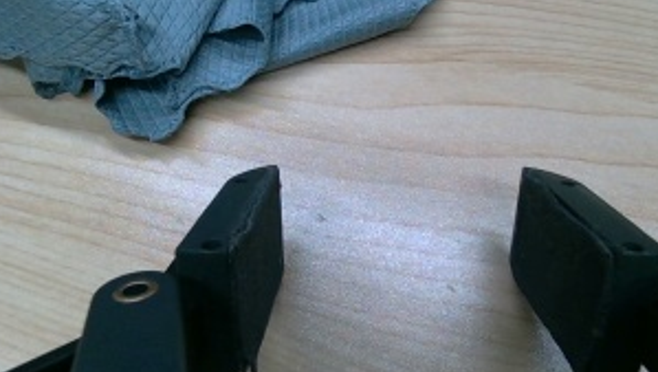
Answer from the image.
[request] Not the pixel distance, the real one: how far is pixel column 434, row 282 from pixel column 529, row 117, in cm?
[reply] ~5.4 cm
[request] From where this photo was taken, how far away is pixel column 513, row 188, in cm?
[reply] ~11.4 cm
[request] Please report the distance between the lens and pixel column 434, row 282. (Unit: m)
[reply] ~0.103 m
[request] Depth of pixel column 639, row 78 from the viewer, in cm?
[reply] ~12.9 cm
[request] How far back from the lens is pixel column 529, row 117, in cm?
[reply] ~12.4 cm
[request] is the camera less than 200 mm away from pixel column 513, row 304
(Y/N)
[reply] Y
